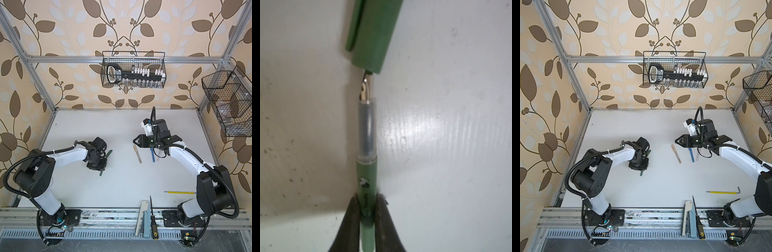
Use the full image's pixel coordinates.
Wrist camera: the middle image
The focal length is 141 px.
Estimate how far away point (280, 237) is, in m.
0.098
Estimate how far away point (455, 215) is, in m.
0.117
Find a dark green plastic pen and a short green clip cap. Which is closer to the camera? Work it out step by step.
Dark green plastic pen: pixel (366, 174), depth ≈ 7.8 cm
Short green clip cap: pixel (372, 34), depth ≈ 5.4 cm
Depths: 5.4 < 7.8
Answer: short green clip cap
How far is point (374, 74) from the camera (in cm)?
6.7
